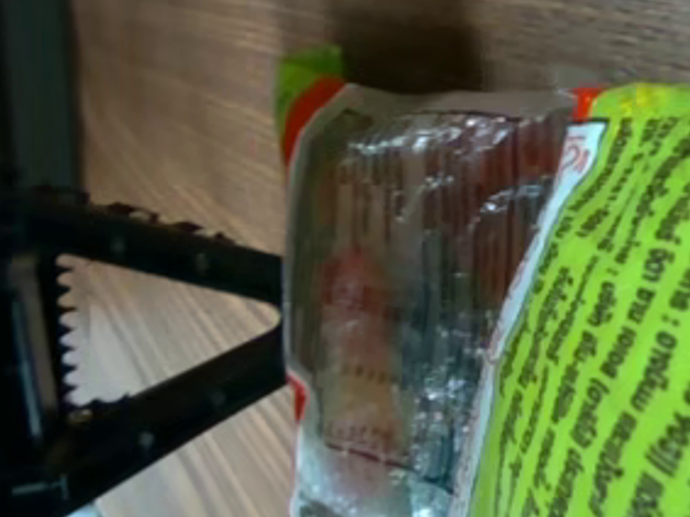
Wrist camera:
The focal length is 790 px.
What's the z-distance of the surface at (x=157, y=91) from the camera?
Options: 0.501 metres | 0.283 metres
0.283 metres

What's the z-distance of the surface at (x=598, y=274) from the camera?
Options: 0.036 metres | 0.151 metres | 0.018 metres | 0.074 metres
0.074 metres

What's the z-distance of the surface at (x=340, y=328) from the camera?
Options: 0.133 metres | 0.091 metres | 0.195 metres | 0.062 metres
0.133 metres

